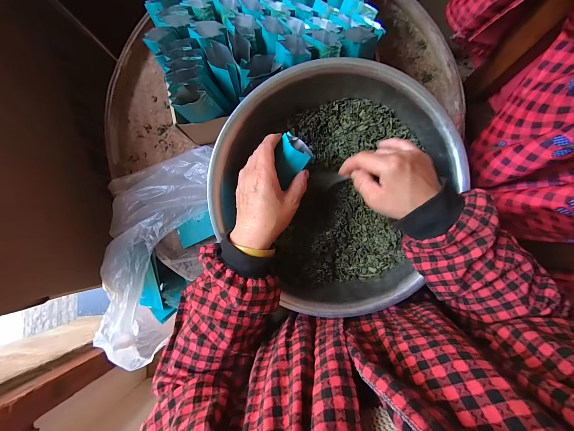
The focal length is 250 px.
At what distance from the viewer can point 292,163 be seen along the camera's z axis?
0.324 m

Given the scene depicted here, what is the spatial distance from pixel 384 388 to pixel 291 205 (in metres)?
0.201

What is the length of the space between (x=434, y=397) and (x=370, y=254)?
206mm

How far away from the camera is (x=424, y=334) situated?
252 mm

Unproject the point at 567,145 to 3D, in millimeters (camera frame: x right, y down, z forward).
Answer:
(304, -75, 269)

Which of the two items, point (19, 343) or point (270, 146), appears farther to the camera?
point (19, 343)

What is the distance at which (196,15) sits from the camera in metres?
0.358

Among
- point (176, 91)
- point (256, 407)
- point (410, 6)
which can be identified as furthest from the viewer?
point (410, 6)

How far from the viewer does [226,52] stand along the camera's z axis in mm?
347

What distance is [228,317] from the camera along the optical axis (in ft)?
1.011

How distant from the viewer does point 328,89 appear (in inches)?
15.18

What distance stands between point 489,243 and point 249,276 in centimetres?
26.2

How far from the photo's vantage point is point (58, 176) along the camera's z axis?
444 mm

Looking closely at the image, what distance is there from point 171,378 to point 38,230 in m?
0.315

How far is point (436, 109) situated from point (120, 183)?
50.6 centimetres

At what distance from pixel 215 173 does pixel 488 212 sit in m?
0.329

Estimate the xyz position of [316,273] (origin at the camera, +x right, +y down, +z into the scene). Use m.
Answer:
(0.047, 0.090, 0.390)

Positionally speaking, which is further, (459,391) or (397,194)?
(397,194)

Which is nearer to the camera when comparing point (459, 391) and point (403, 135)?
point (459, 391)

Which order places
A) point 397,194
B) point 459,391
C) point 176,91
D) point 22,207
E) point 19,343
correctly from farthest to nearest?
point 19,343 > point 22,207 > point 176,91 > point 397,194 > point 459,391

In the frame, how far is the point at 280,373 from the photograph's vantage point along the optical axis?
25.5cm

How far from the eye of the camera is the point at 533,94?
31.0 centimetres

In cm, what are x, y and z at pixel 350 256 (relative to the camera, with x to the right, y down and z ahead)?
(10.2, 6.6, 39.7)
